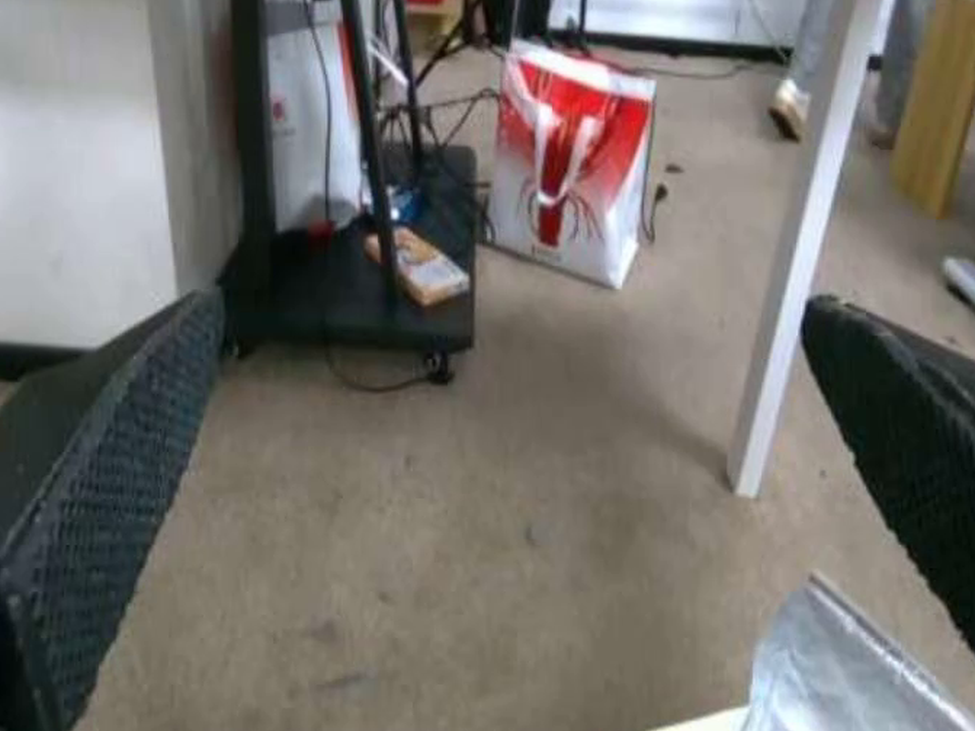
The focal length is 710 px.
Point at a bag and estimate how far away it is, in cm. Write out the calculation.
Location: (576, 115)
Edges: (495, 156), (646, 173)
Apparent size = √((646 - 495)² + (173 - 156)²) = 152 px
Physical size ≈ 28.9 cm
Depth = focal length · physical size / apparent size = 710 · 28.9 / 152 = 135.0 cm
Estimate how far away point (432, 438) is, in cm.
100.9
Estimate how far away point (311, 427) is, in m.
1.006
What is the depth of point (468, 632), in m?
0.771
